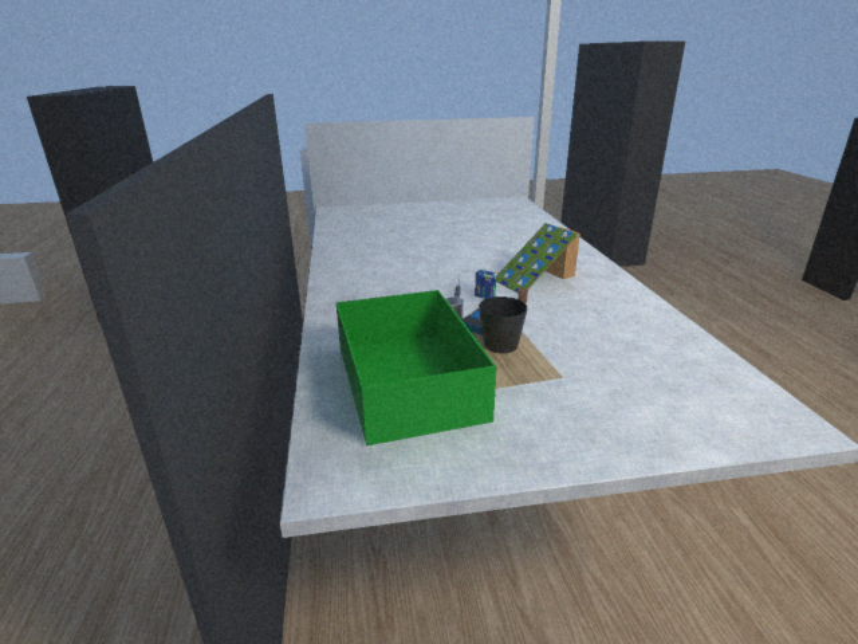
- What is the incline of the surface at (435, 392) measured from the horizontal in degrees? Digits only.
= 90
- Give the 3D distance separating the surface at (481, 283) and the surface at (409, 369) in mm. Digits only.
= 368
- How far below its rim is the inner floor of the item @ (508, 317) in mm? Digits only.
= 81
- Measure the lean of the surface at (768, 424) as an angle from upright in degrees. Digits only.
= 90
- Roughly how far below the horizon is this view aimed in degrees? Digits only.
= 27
